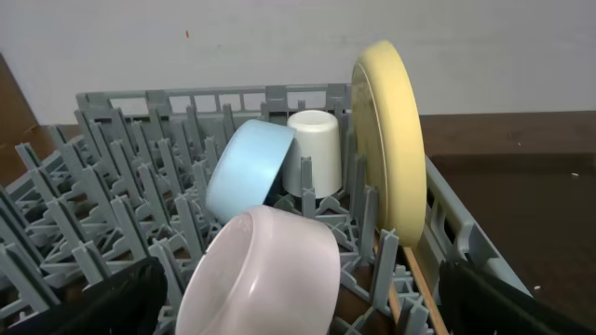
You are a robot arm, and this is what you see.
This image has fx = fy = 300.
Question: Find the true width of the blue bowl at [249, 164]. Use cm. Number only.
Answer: 5.0

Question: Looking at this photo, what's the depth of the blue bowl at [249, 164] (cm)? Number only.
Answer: 25.4

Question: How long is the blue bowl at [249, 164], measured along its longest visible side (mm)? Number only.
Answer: 100

